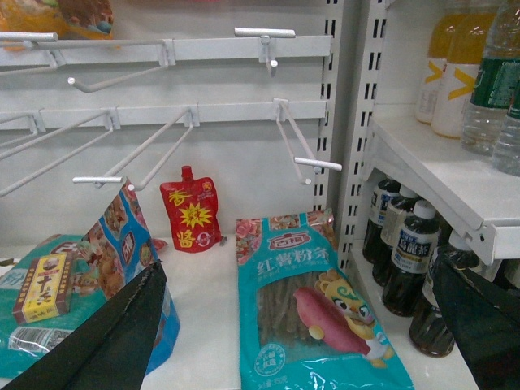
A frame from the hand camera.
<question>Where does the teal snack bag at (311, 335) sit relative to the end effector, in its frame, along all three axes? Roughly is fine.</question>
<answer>50 millimetres right, 286 millimetres down, 195 millimetres forward</answer>
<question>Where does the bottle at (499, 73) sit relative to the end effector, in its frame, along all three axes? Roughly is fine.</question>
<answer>263 millimetres right, 11 millimetres up, 321 millimetres forward</answer>
